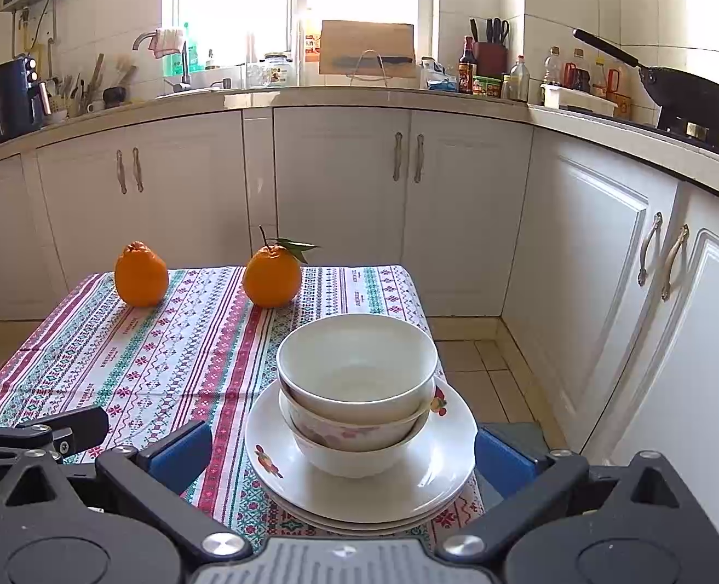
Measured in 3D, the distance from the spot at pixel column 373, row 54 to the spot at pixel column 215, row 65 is 0.64 m.
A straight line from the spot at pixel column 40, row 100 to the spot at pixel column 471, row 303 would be 1.71 m long.
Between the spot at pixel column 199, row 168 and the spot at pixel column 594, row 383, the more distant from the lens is the spot at pixel column 199, row 168.
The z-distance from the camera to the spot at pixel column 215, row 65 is 1.42 m.
